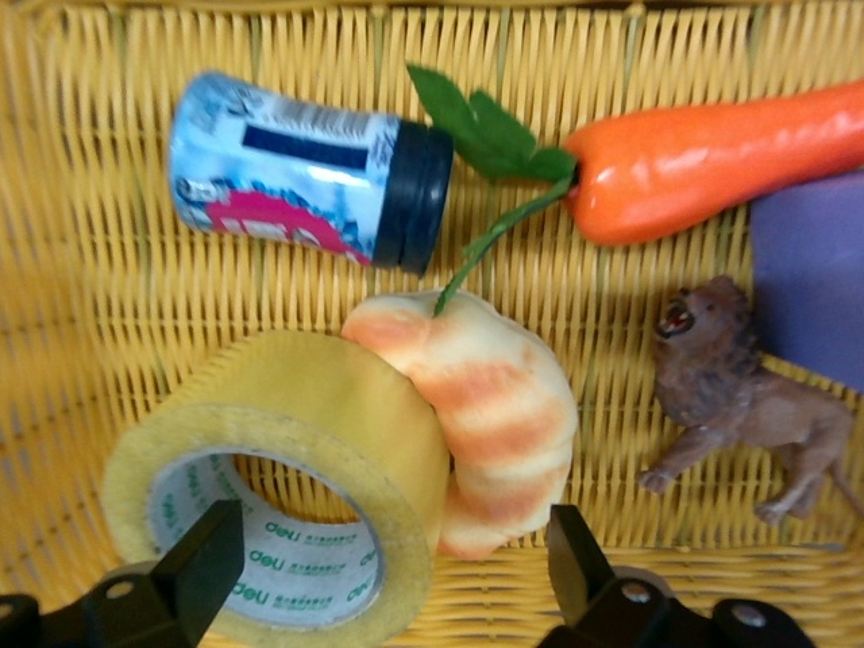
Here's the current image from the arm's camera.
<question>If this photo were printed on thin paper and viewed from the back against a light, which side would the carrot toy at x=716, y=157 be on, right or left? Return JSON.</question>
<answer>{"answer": "left"}</answer>
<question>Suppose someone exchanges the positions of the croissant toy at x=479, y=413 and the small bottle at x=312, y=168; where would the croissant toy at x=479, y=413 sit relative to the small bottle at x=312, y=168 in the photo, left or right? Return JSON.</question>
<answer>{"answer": "left"}</answer>
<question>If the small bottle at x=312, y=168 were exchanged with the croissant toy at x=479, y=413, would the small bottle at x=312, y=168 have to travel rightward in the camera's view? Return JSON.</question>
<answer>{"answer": "yes"}</answer>
